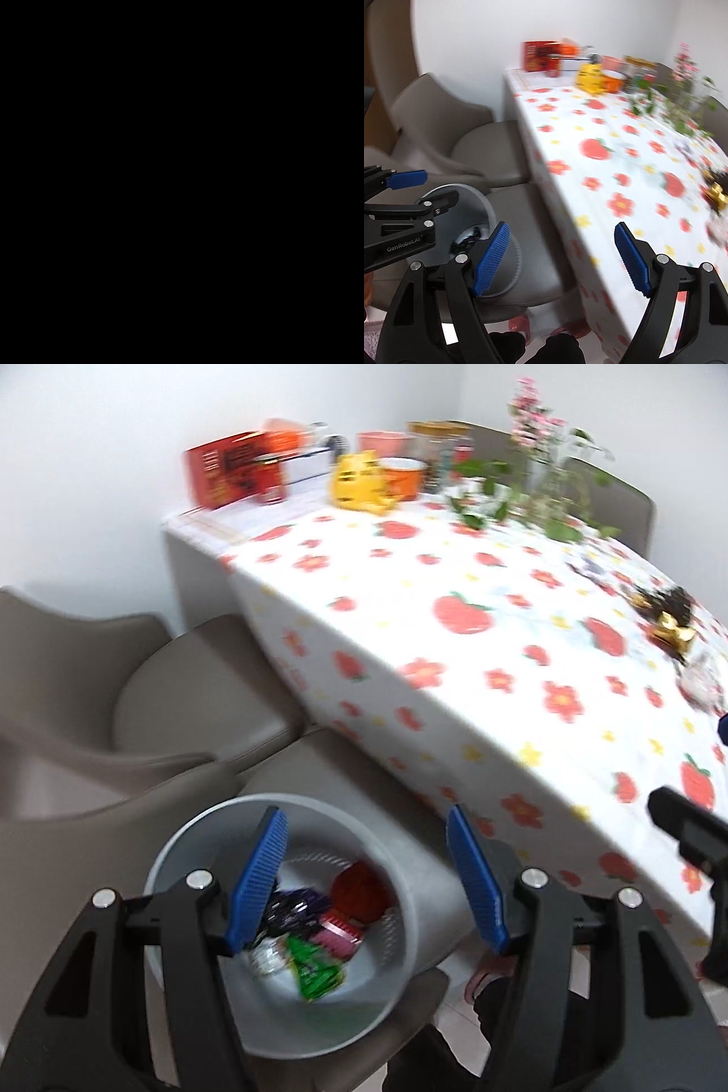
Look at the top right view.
What's the distance from my viewpoint to point (x=603, y=37)? In mm, please. No need to be exact. Digits only.
738

Estimate the camera's range to the chair seat at (x=533, y=207). In mm, please. No need to be exact. Digits only.
633

Let me know the depth of point (x=603, y=63). In mm, please. No need to be exact. Digits only.
647

I'd like the distance from the camera to point (x=474, y=251). In mm, please. No need to be exact. Digits only.
84

How far does point (x=595, y=320) lie from the point of view of this shot? In mm, please. No need to be exact. Digits only.
339

what is distance of point (x=468, y=126) to the camera
In mm, please. No need to be exact. Digits only.
898

